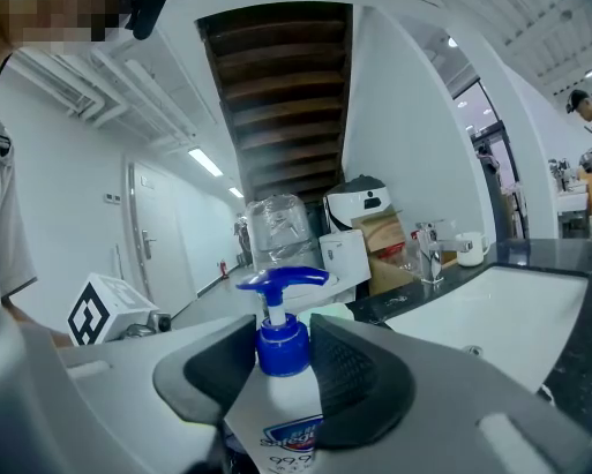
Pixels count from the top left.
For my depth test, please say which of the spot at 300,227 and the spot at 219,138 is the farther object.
spot at 219,138

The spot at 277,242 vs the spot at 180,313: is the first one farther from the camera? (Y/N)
N

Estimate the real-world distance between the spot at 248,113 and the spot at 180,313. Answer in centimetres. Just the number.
257

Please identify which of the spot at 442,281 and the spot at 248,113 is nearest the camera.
spot at 442,281

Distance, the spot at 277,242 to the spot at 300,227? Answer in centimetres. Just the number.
23

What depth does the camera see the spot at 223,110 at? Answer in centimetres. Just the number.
131

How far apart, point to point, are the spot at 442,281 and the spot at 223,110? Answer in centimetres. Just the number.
192

